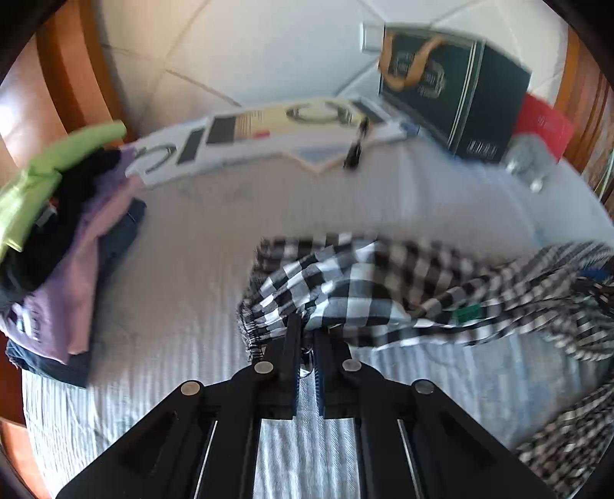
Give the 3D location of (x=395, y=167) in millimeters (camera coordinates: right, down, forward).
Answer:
(106, -110, 249)

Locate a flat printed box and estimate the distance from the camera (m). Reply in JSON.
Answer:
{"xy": [276, 131], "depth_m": 0.300}

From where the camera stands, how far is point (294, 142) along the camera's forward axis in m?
0.280

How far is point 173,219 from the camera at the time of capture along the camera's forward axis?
0.731 feet

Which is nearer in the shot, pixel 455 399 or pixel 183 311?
pixel 455 399

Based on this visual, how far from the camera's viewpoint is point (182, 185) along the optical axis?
25.3cm

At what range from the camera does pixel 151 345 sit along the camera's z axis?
0.152m

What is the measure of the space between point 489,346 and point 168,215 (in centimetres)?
33.3

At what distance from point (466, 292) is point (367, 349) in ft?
0.304

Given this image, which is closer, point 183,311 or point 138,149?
point 183,311

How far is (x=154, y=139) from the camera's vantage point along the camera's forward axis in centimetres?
35.3

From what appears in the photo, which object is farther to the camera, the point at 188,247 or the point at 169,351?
the point at 188,247

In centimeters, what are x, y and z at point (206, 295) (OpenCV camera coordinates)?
(-7.8, 2.7, 17.5)

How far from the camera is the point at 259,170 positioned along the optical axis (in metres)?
0.255

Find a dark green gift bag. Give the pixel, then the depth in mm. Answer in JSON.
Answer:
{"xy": [461, 96], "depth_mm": 185}

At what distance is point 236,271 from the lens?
185 millimetres

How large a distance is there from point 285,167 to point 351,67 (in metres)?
0.432

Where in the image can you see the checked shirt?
[345, 292]

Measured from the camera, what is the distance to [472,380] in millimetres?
128

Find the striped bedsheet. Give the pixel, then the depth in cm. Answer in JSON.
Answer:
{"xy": [131, 384], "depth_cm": 13.3}

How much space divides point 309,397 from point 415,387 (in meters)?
0.090
